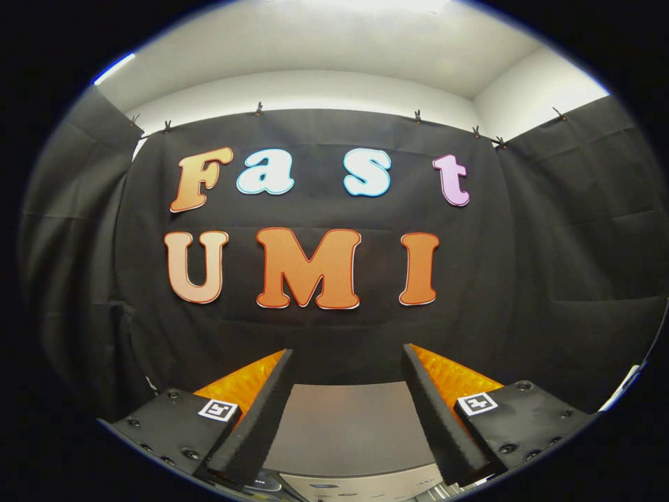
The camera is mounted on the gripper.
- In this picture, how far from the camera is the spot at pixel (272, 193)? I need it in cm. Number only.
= 81.5
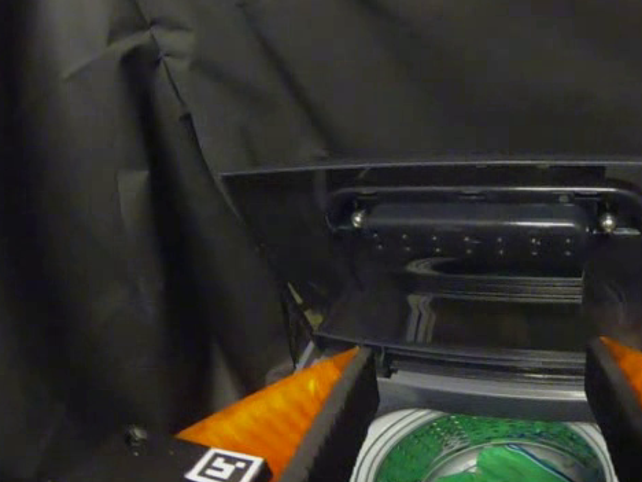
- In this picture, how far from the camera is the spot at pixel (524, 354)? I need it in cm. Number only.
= 31.1
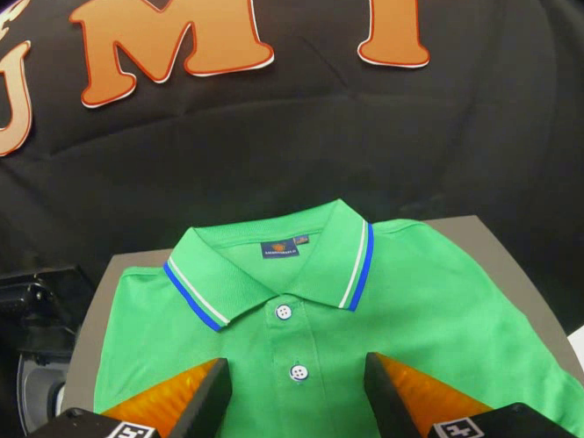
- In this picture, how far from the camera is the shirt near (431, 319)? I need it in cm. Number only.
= 15.5
